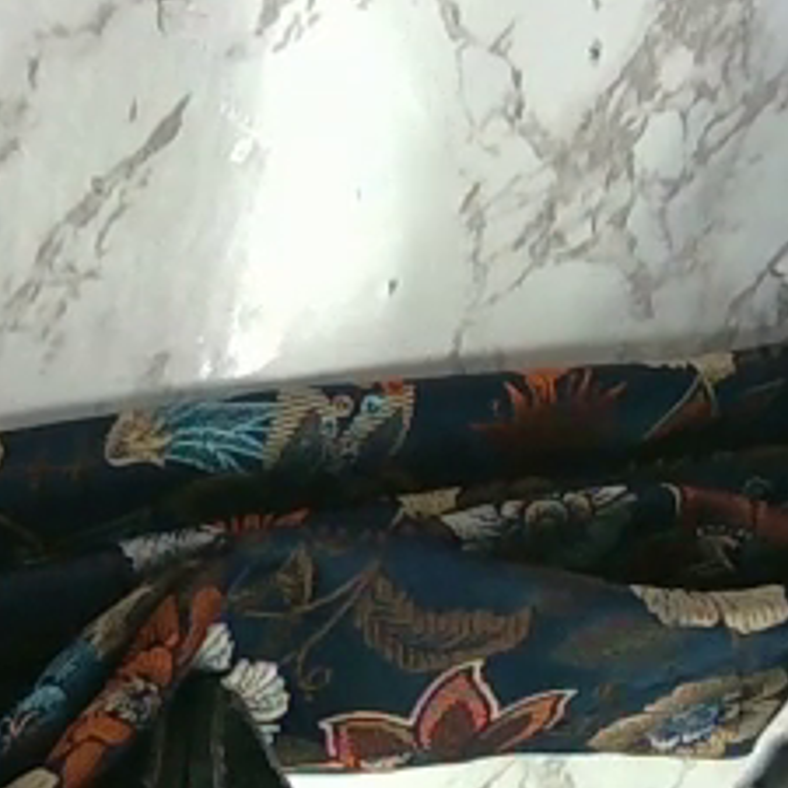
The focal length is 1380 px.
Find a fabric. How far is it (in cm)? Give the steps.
Pixel: (555, 558)
Opposite edges: (373, 384), (456, 757)
Span in the image = √((456 − 373)² + (757 − 384)²) = 382 px
True span ≈ 4.3 cm
Depth = focal length × true span / span in the image = 1380 × 4.3 / 382 = 15.5 cm
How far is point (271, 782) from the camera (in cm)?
11.2
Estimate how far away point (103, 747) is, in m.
0.119
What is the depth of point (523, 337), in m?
0.159
